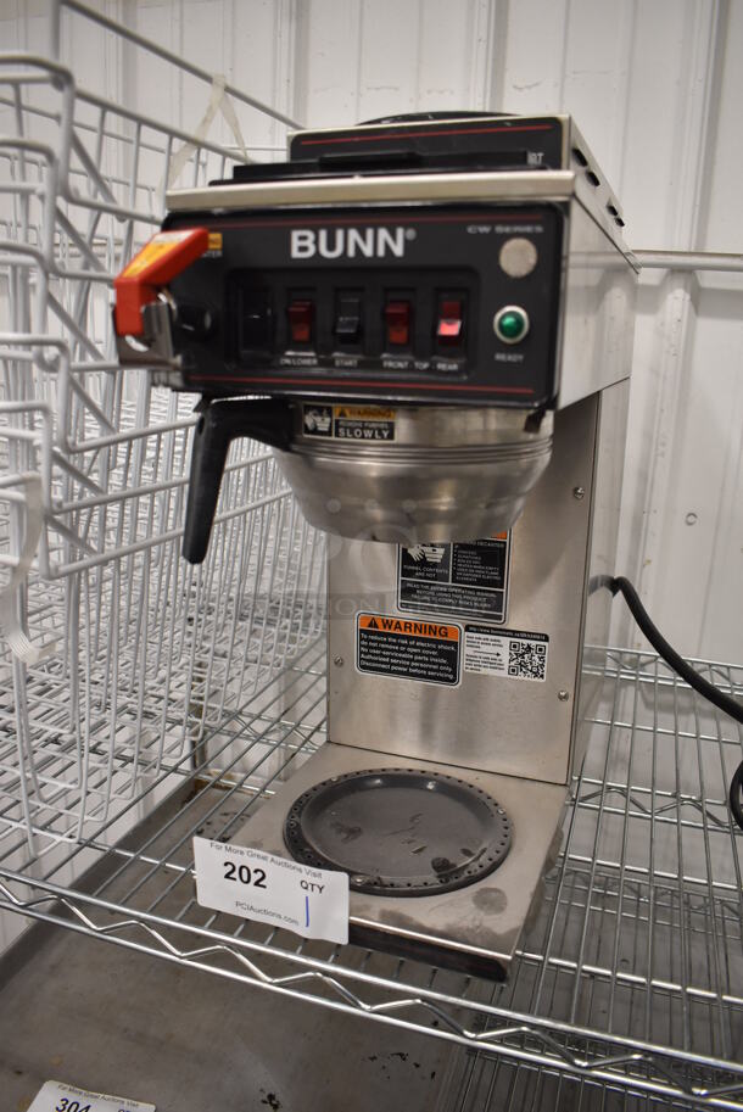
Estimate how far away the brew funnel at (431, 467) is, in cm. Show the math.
Edges: (275, 453), (549, 462)
Real span ≈ 17.7 cm
Span in the image = sqrt((549 - 275)^2 + (462 - 453)^2) = 274 px
Focal length ≈ 830 px
Depth = focal length * real span / span in the image = 830 * 17.7 / 274 = 53.6 cm
